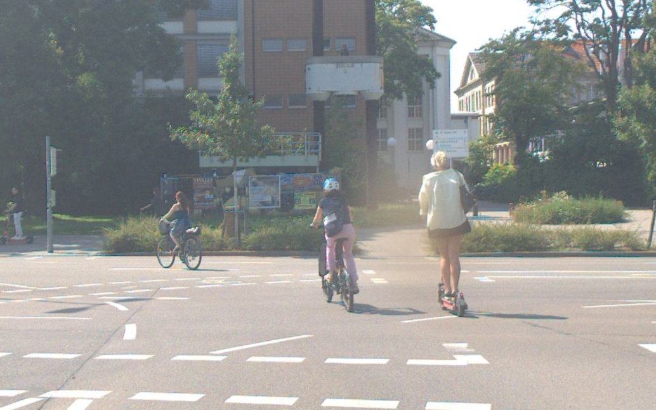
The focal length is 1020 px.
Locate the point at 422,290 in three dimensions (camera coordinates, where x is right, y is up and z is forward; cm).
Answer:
(145, -126, 1578)

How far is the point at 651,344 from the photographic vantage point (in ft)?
30.9

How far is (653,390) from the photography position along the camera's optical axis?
733cm

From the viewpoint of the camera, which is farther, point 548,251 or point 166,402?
point 548,251

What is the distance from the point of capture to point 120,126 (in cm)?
4188

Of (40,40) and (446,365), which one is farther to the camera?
(40,40)

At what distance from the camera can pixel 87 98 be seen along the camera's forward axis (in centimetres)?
4103

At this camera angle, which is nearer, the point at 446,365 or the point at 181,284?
the point at 446,365

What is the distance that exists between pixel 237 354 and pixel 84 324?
129 inches

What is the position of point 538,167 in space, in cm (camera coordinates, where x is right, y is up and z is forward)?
(1267, 213, 6214)

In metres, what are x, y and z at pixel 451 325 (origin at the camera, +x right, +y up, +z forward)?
(1.31, -1.22, 10.94)

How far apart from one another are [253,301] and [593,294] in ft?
16.2

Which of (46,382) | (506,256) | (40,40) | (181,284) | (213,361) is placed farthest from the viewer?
(40,40)

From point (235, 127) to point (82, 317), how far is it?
17318 millimetres

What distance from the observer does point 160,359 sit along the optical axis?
8.99m

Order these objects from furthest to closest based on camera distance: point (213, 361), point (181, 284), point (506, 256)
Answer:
point (506, 256)
point (181, 284)
point (213, 361)

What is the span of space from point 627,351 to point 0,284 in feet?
41.4

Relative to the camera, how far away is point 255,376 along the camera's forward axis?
7.99m

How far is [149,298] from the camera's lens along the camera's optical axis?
50.3 ft

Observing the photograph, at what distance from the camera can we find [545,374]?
8090 millimetres

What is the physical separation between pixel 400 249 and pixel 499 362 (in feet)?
68.7

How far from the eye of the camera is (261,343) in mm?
9863

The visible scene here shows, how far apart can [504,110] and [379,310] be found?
55577 mm
